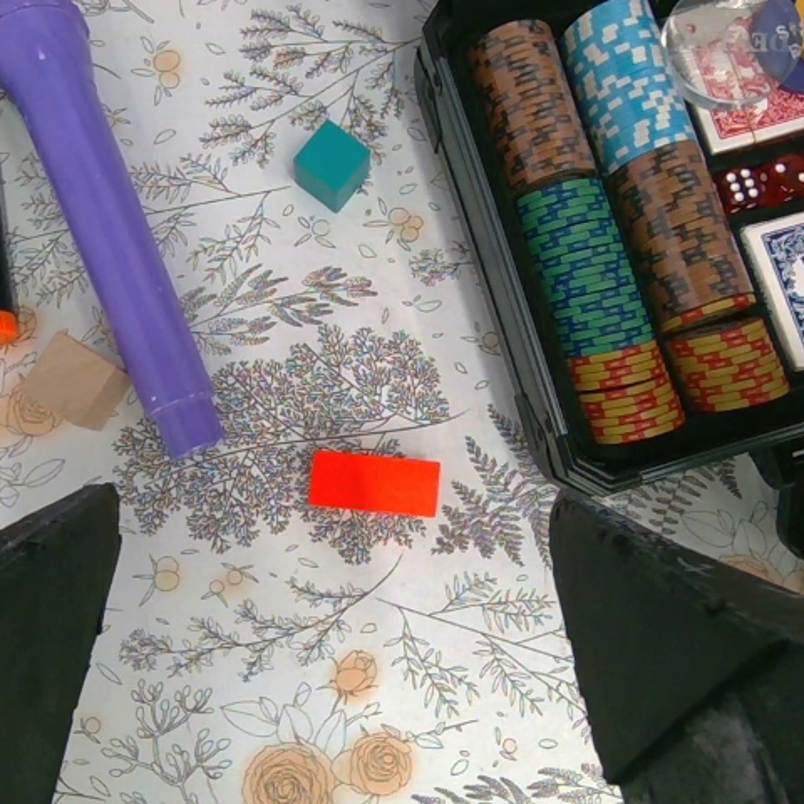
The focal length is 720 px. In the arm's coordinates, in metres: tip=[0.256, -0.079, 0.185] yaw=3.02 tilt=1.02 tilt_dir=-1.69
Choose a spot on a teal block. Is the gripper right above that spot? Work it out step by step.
Teal block: pixel (332, 159)
Where the gripper would land: (330, 508)
Offset right in the image: about -0.001 m
Offset up in the image: about 0.151 m
Image right, in the arm's axes = (cos(yaw), sin(yaw)) = (cos(3.02), sin(3.02)) = (-0.993, 0.121)
Image up, in the arm's axes = (-sin(yaw), cos(yaw)) = (-0.121, -0.993)
Move = offset right * image right + offset up * image up = -0.001 * (-0.993, 0.121) + 0.151 * (-0.121, -0.993) = (-0.017, -0.150) m
Goal = tip + move = (0.256, -0.079) + (-0.017, -0.150) = (0.239, -0.229) m
Length of the move = sqrt((-0.017)^2 + (-0.150)^2) = 0.151 m
Lined up (within 0.02 m)? 0.151 >= 0.02, so no
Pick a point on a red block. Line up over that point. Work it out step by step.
Red block: pixel (377, 484)
Where the gripper would land: (330, 508)
Offset right in the image: about 0.020 m
Offset up in the image: about 0.009 m
Image right, in the arm's axes = (cos(yaw), sin(yaw)) = (cos(3.02), sin(3.02)) = (-0.993, 0.121)
Image up, in the arm's axes = (-sin(yaw), cos(yaw)) = (-0.121, -0.993)
Move = offset right * image right + offset up * image up = 0.020 * (-0.993, 0.121) + 0.009 * (-0.121, -0.993) = (-0.021, -0.007) m
Goal = tip + move = (0.256, -0.079) + (-0.021, -0.007) = (0.235, -0.086) m
Length of the move = sqrt((-0.021)^2 + (-0.007)^2) = 0.022 m
Lined up before the move (within 0.02 m)? 0.022 >= 0.02, so no
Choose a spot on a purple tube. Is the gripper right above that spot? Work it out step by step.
Purple tube: pixel (175, 394)
Where the gripper would land: (330, 508)
Offset right in the image: about -0.066 m
Offset up in the image: about 0.046 m
Image right, in the arm's axes = (cos(yaw), sin(yaw)) = (cos(3.02), sin(3.02)) = (-0.993, 0.121)
Image up, in the arm's axes = (-sin(yaw), cos(yaw)) = (-0.121, -0.993)
Move = offset right * image right + offset up * image up = -0.066 * (-0.993, 0.121) + 0.046 * (-0.121, -0.993) = (0.060, -0.054) m
Goal = tip + move = (0.256, -0.079) + (0.060, -0.054) = (0.316, -0.133) m
Length of the move = sqrt(0.060^2 + (-0.054)^2) = 0.081 m
Lined up (within 0.02 m)? 0.081 >= 0.02, so no
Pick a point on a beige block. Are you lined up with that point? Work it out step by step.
Beige block: pixel (76, 384)
Where the gripper would land: (330, 508)
Offset right in the image: about -0.107 m
Offset up in the image: about 0.049 m
Image right, in the arm's axes = (cos(yaw), sin(yaw)) = (cos(3.02), sin(3.02)) = (-0.993, 0.121)
Image up, in the arm's axes = (-sin(yaw), cos(yaw)) = (-0.121, -0.993)
Move = offset right * image right + offset up * image up = -0.107 * (-0.993, 0.121) + 0.049 * (-0.121, -0.993) = (0.100, -0.062) m
Goal = tip + move = (0.256, -0.079) + (0.100, -0.062) = (0.356, -0.141) m
Length of the move = sqrt(0.100^2 + (-0.062)^2) = 0.118 m
Lined up (within 0.02 m)? 0.118 >= 0.02, so no
